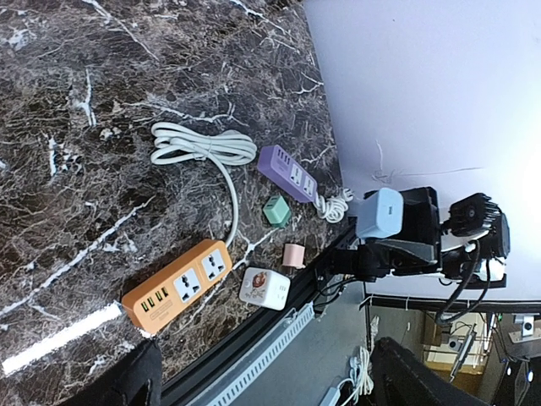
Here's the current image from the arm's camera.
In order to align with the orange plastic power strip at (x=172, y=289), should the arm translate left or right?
left
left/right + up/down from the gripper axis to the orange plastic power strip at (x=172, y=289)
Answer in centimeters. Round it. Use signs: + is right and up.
(-11, -14)
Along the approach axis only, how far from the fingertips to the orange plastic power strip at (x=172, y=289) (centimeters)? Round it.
19
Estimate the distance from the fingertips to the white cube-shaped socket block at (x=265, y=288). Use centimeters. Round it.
34
